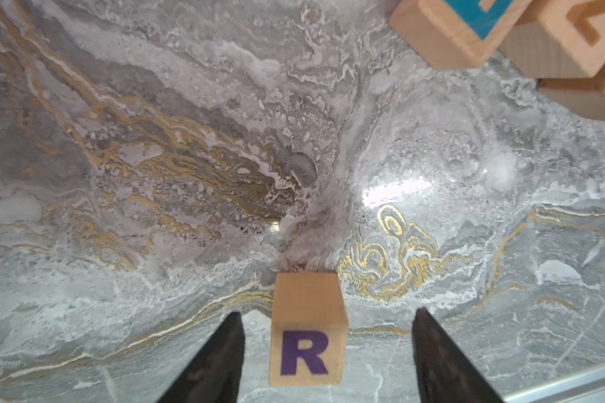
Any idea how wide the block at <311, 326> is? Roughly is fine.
3 cm
